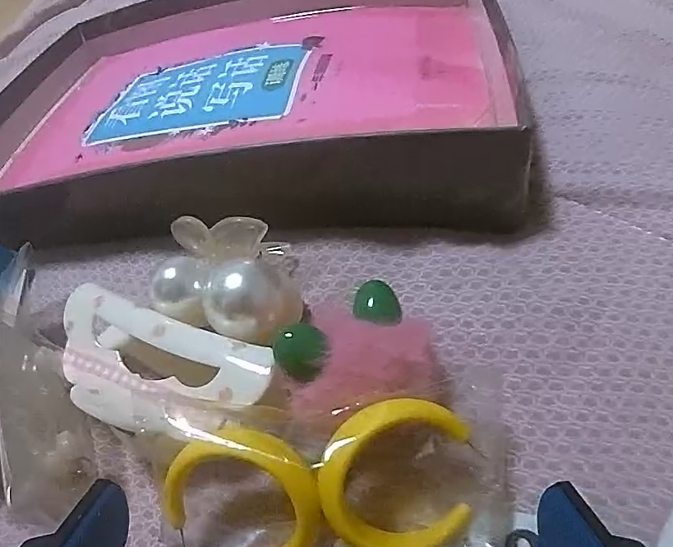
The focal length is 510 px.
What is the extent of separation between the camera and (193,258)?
14.7cm

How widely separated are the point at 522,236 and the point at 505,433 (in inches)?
2.69

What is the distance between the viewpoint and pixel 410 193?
16.0cm

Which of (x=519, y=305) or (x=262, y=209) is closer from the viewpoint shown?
(x=519, y=305)

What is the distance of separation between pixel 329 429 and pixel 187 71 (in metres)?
0.256

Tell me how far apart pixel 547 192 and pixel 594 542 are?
0.126m

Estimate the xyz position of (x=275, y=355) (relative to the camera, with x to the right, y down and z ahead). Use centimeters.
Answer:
(-1.5, 2.0, 12.4)

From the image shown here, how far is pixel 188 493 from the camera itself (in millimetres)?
125

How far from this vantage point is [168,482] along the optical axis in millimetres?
104

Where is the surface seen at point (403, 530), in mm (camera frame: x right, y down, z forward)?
(15, 57, 102)

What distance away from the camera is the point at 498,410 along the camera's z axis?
125 mm

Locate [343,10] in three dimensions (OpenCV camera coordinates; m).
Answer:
(0.005, -0.183, 0.316)

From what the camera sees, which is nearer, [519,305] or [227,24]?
[519,305]

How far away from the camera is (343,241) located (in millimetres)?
170

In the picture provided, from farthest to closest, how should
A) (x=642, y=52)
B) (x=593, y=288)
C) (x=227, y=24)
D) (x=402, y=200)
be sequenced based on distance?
(x=227, y=24), (x=642, y=52), (x=402, y=200), (x=593, y=288)

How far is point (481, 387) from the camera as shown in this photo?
13.0 cm

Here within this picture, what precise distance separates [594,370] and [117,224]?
0.174 m

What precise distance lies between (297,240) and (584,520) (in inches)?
4.93

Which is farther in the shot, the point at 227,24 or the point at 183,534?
the point at 227,24

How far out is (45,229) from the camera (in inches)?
7.49

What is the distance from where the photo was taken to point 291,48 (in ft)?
0.918

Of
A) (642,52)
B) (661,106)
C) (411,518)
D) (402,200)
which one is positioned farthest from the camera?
(642,52)

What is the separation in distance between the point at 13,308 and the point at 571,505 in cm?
17.6
